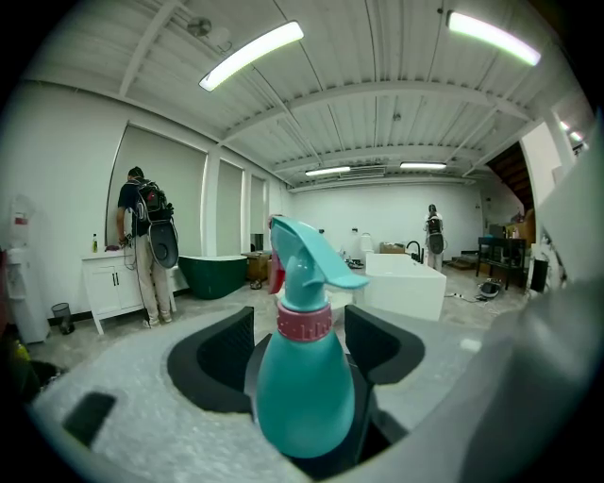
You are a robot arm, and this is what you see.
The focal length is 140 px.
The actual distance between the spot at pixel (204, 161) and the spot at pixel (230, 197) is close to 0.92 m.
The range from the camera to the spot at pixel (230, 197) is 2.88 m.
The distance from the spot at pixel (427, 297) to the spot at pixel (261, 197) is 4.07 m.
